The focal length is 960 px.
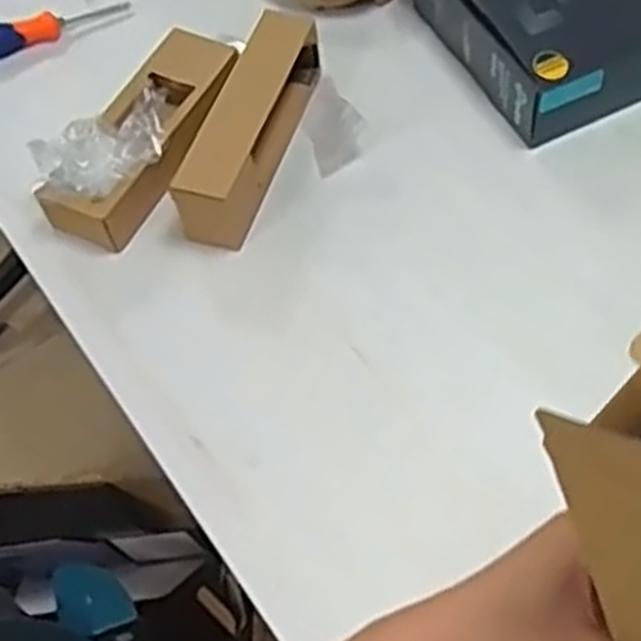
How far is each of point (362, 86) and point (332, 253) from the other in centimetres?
19.1

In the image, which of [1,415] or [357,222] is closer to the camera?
[357,222]

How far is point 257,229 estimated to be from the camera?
0.877 m

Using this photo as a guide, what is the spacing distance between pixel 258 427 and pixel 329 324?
10.9 cm

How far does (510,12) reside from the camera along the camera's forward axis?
0.856 metres

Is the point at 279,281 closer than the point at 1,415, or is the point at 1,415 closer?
the point at 279,281

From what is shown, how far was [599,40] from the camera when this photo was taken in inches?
33.50

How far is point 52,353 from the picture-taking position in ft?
5.898

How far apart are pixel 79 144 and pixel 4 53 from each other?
0.262 metres

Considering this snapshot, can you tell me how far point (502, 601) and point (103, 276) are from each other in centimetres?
56.7

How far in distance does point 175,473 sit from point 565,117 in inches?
18.39

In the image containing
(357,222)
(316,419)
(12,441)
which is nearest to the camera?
(316,419)

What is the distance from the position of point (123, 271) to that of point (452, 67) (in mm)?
381

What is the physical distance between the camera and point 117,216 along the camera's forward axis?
33.74 inches

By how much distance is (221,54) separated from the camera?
92.6cm

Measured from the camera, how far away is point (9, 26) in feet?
3.360

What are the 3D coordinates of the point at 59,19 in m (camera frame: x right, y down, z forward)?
(-0.280, -0.324, 1.037)

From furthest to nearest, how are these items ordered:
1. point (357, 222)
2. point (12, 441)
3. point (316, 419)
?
1. point (12, 441)
2. point (357, 222)
3. point (316, 419)

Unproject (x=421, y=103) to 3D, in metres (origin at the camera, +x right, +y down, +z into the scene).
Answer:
(0.099, -0.211, 0.917)

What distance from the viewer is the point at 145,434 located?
2.519 feet

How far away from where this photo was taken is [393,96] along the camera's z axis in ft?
3.021

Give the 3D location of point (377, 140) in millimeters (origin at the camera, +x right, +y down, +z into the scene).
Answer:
(54, -171, 898)
